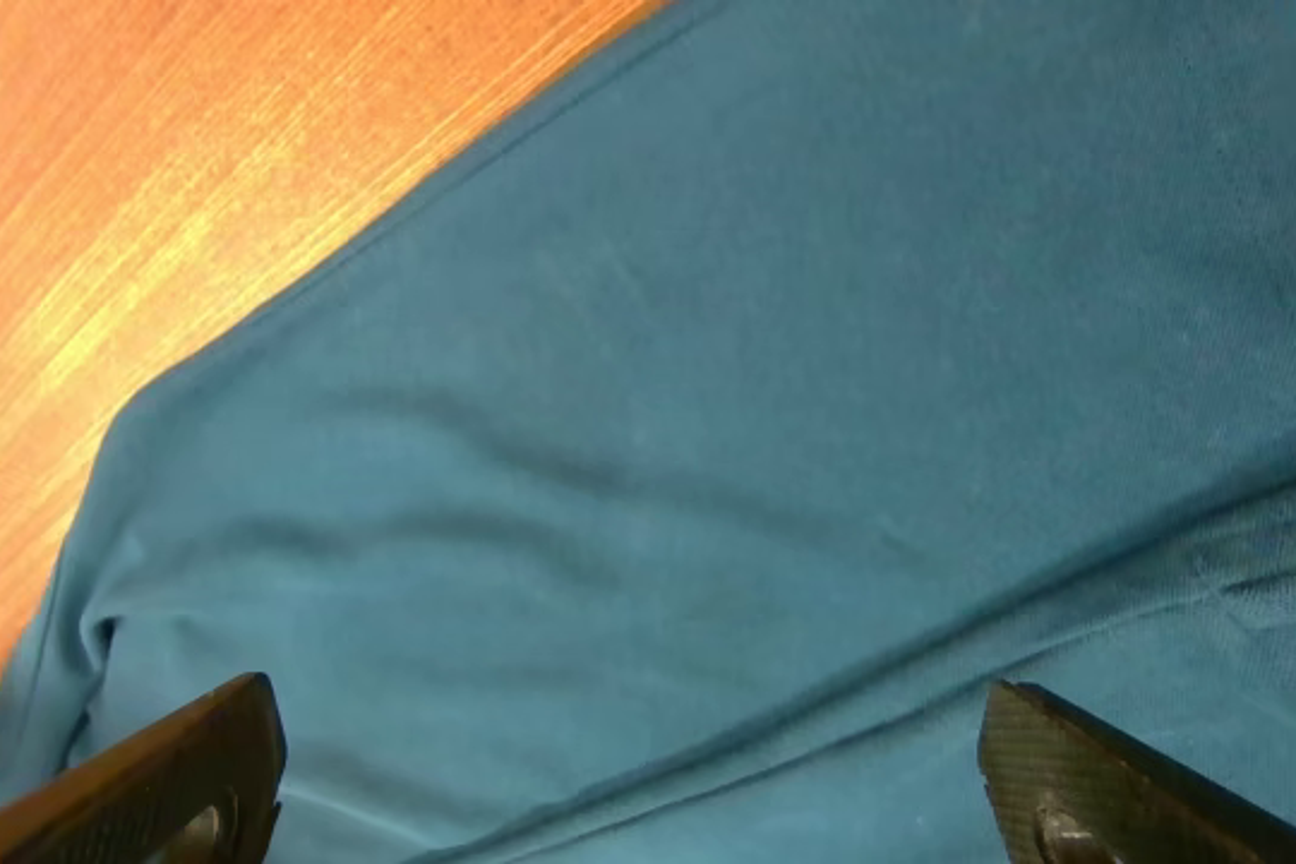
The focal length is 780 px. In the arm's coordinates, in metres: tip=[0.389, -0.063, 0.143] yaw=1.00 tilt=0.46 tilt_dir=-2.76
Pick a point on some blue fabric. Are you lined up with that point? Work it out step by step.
Blue fabric: at (850, 387)
Where the gripper would land: (842, 466)
Gap right in the picture ≈ 0.001 m
Gap up in the picture ≈ 0.024 m
Picture right, in the arm's axes = (cos(yaw), sin(yaw)) = (cos(1.00), sin(1.00)) = (0.540, 0.841)
Picture up, in the arm's axes = (-sin(yaw), cos(yaw)) = (-0.841, 0.540)
Move = gap right * picture right + gap up * picture up = 0.001 * (0.540, 0.841) + 0.024 * (-0.841, 0.540) = (-0.020, 0.014) m
Target = tip + move = (0.389, -0.063) + (-0.020, 0.014) = (0.369, -0.049) m
Length of the move = sqrt((-0.020)^2 + 0.014^2) = 0.024 m
Lined up (within 0.02 m)? 0.024 >= 0.02, so no
